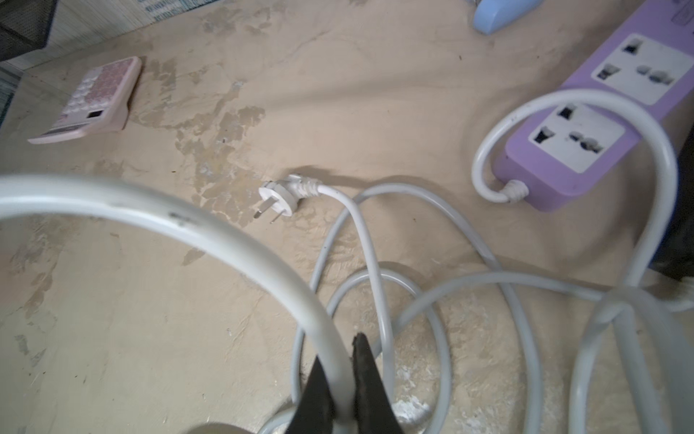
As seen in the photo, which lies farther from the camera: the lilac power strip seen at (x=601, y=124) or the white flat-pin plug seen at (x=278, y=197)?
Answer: white flat-pin plug
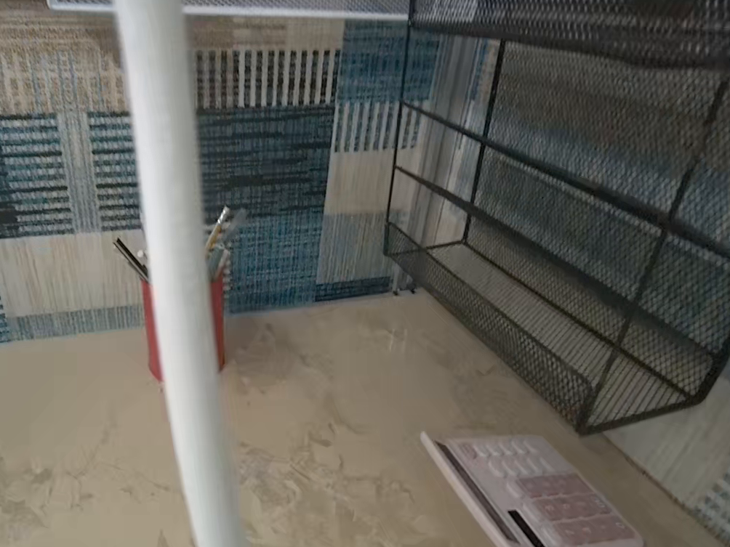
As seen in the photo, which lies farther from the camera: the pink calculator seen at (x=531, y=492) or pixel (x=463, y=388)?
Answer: pixel (x=463, y=388)
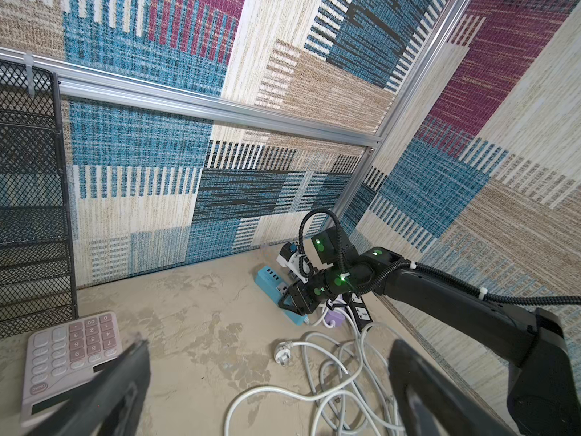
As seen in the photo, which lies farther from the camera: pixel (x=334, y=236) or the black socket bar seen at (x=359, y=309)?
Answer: black socket bar seen at (x=359, y=309)
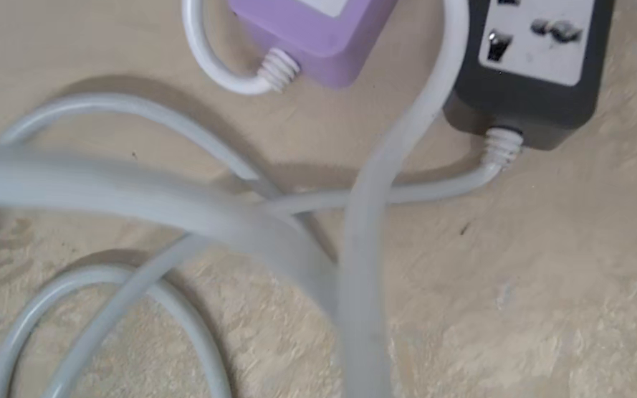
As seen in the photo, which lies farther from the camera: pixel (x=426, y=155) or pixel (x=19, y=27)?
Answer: pixel (x=19, y=27)
